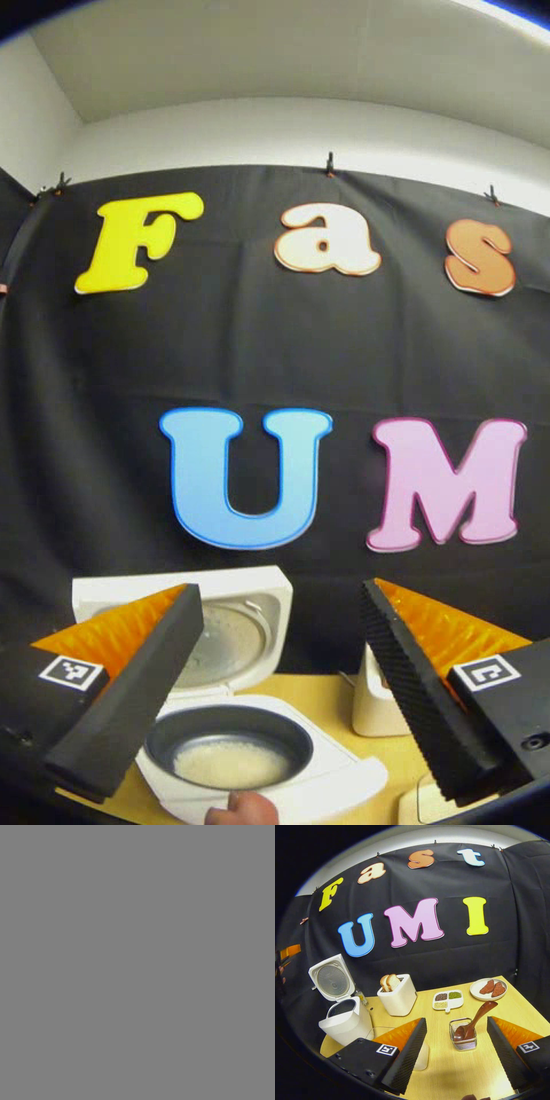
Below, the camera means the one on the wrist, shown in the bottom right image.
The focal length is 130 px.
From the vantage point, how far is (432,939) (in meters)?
0.78

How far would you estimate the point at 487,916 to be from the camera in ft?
2.19

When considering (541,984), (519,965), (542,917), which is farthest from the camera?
(519,965)

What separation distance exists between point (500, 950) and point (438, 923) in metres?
0.50

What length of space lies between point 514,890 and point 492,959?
680mm

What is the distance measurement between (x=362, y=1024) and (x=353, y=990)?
0.24 m

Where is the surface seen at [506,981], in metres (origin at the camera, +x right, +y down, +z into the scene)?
(0.516, 0.123, 0.525)

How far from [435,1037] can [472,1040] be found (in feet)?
0.58

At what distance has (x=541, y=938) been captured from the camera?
0.44 metres

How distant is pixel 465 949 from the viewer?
2.477 feet

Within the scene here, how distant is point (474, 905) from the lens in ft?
2.17

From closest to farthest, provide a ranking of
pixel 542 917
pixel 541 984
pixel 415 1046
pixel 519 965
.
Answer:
1. pixel 415 1046
2. pixel 542 917
3. pixel 541 984
4. pixel 519 965

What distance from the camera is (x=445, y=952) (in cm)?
78.3

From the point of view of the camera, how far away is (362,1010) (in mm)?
502

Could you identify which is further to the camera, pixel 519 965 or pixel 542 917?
pixel 519 965

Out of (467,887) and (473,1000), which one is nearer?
(473,1000)

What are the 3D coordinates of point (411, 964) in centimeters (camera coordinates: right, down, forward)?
(-0.7, 1.9, 84.8)

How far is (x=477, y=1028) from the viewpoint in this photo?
34.6 cm

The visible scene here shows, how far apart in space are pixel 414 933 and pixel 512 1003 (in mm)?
720

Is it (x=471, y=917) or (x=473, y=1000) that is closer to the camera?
(x=473, y=1000)

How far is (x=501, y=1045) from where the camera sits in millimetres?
59

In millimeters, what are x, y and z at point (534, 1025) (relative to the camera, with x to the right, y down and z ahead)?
(397, 267, 207)

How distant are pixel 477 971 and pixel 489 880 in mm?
818
